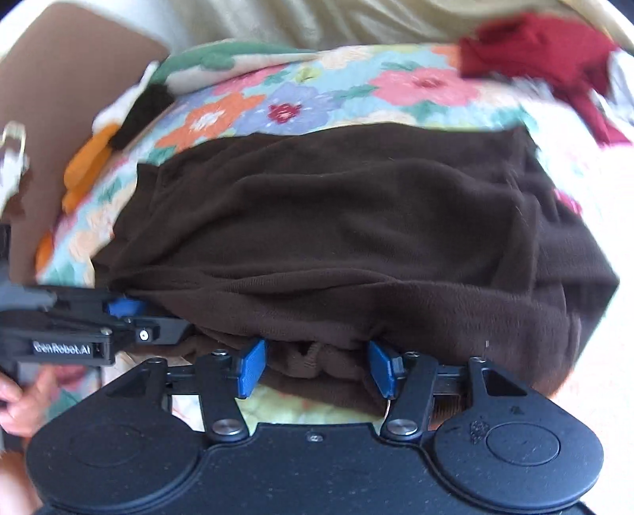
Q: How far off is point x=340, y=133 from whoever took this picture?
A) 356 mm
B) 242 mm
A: B
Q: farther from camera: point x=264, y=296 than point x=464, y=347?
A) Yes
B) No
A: A
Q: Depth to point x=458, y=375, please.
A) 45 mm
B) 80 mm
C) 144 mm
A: B
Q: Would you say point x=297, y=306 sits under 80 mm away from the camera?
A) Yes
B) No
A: B
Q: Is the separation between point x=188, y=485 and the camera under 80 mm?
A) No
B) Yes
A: B
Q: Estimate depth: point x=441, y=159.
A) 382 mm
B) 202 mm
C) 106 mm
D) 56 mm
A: B
